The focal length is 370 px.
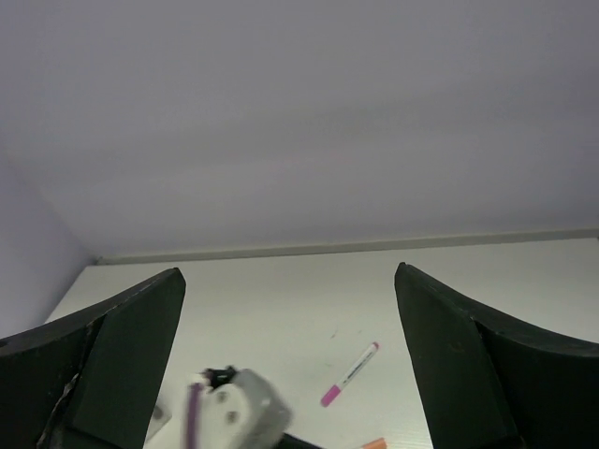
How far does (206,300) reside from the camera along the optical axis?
0.74 metres

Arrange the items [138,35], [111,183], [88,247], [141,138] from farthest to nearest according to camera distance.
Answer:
[88,247] > [111,183] > [141,138] > [138,35]

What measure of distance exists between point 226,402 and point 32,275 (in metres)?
0.80

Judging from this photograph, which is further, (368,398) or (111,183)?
(111,183)

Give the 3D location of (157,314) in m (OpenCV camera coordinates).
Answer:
(-0.048, 0.029, 0.123)

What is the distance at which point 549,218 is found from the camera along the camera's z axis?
68.5 centimetres

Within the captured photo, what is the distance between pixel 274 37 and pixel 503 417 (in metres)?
0.56

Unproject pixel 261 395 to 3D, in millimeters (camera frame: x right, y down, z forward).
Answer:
(-23, 98, 214)

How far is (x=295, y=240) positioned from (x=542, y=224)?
489 mm

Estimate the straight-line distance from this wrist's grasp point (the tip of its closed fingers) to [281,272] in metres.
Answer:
0.61

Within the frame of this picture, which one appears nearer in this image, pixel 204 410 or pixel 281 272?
pixel 204 410

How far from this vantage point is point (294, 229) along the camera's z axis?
79.8 centimetres

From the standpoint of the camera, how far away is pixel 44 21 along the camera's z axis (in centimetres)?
56.0

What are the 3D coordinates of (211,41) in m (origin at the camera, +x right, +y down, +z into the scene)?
(-0.133, -0.277, 0.549)

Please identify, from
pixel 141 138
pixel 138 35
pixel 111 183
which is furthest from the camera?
pixel 111 183

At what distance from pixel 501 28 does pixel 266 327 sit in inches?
22.80

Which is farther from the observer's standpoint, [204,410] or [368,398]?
[368,398]

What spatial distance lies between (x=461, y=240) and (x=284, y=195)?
0.36 metres

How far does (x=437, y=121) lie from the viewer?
587 mm

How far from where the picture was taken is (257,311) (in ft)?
2.27

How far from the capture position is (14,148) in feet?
2.44

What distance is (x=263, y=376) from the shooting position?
0.59 metres

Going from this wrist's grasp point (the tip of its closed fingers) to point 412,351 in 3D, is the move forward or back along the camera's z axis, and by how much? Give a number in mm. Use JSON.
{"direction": "back", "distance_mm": 21}

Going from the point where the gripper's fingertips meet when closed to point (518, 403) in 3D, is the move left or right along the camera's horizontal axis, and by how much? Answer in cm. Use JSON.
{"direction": "right", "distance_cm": 4.4}

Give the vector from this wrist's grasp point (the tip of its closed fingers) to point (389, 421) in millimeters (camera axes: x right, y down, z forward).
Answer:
(126, 245, 351)

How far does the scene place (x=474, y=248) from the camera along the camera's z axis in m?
0.69
